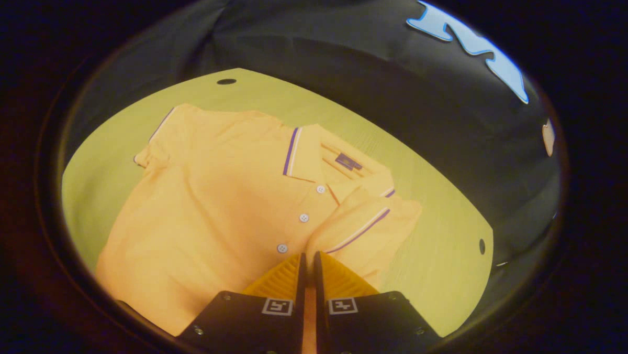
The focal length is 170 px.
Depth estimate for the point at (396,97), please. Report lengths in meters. 0.343 meters
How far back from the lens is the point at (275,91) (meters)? 0.383 meters
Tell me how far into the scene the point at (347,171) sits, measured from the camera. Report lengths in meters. 0.241 meters
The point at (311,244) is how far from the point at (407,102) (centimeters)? 41.4 centimeters
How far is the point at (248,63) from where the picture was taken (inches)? 18.2 inches
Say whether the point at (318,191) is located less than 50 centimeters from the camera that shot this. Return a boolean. true
